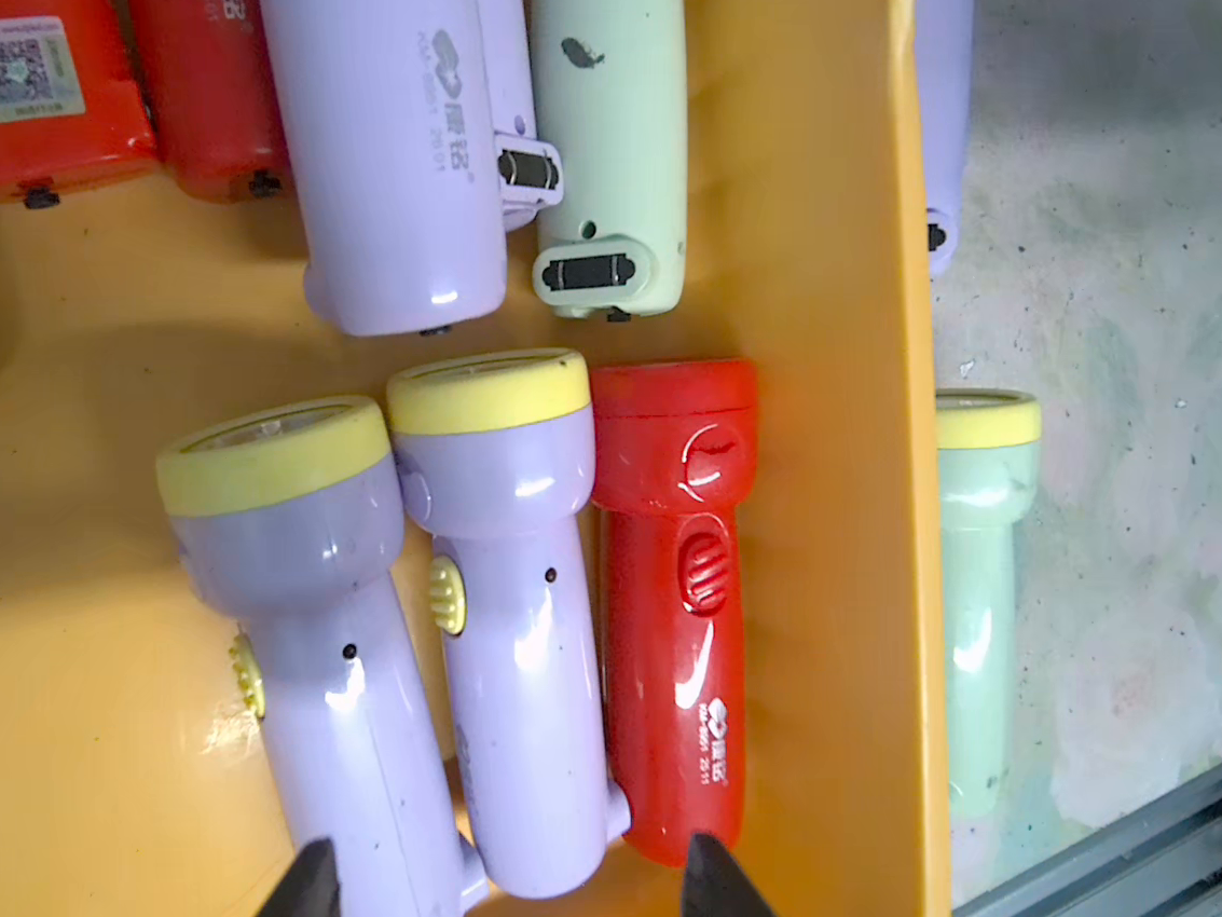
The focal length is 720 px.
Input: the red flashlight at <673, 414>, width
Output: 3.2 cm
